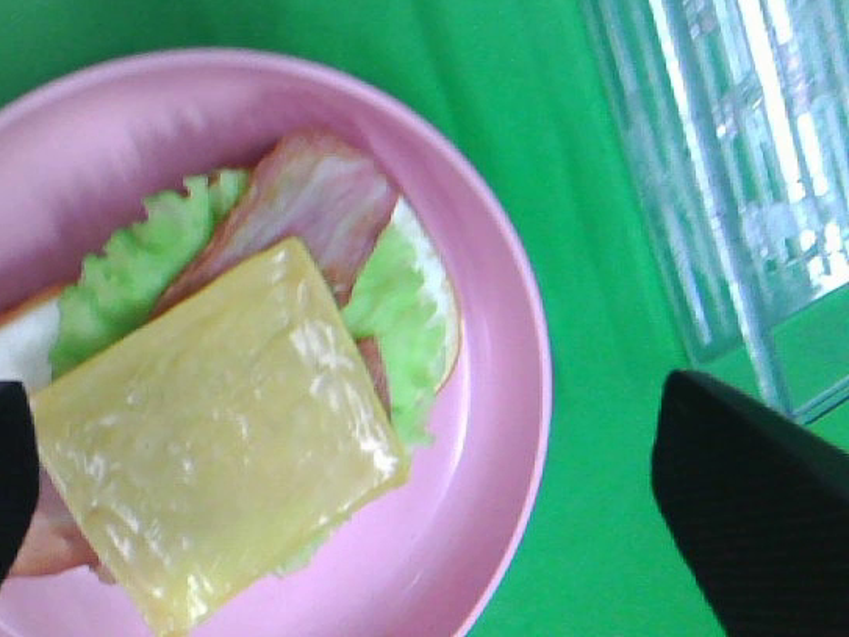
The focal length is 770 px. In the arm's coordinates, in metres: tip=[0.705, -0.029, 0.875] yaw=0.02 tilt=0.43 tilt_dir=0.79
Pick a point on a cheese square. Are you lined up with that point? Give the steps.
Cheese square: at (225, 434)
Where the gripper would land: (224, 313)
Error right in the picture: about 0.002 m
Error up in the picture: about -0.036 m
Picture right, in the arm's axes = (cos(yaw), sin(yaw)) = (cos(0.02), sin(0.02)) = (1.000, 0.020)
Picture up, in the arm's axes = (-sin(yaw), cos(yaw)) = (-0.020, 1.000)
Move = error right * picture right + error up * picture up = 0.002 * (1.000, 0.020) + (-0.036) * (-0.020, 1.000) = (0.003, -0.036) m
Target = tip + move = (0.705, -0.029) + (0.003, -0.036) = (0.708, -0.065) m
Distance to move = sqrt(0.003^2 + (-0.036)^2) = 0.036 m
Lined up (within 0.02 m)? 0.036 >= 0.02, so no
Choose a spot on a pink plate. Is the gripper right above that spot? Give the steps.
Pink plate: at (30, 191)
Where the gripper would land: (224, 313)
Error right in the picture: about -0.050 m
Error up in the picture: about 0.033 m
Picture right, in the arm's axes = (cos(yaw), sin(yaw)) = (cos(0.02), sin(0.02)) = (1.000, 0.020)
Picture up, in the arm's axes = (-sin(yaw), cos(yaw)) = (-0.020, 1.000)
Move = error right * picture right + error up * picture up = -0.050 * (1.000, 0.020) + 0.033 * (-0.020, 1.000) = (-0.051, 0.032) m
Target = tip + move = (0.705, -0.029) + (-0.051, 0.032) = (0.654, 0.003) m
Distance to move = sqrt((-0.051)^2 + 0.032^2) = 0.060 m
Lined up (within 0.02 m)? 0.060 >= 0.02, so no
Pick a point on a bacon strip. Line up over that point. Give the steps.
Bacon strip: at (319, 191)
Where the gripper would land: (224, 313)
Error right in the picture: about 0.028 m
Error up in the picture: about 0.034 m
Picture right, in the arm's axes = (cos(yaw), sin(yaw)) = (cos(0.02), sin(0.02)) = (1.000, 0.020)
Picture up, in the arm's axes = (-sin(yaw), cos(yaw)) = (-0.020, 1.000)
Move = error right * picture right + error up * picture up = 0.028 * (1.000, 0.020) + 0.034 * (-0.020, 1.000) = (0.027, 0.035) m
Target = tip + move = (0.705, -0.029) + (0.027, 0.035) = (0.732, 0.006) m
Distance to move = sqrt(0.027^2 + 0.035^2) = 0.044 m
Lined up before moving (within 0.02 m)? 0.044 >= 0.02, so no
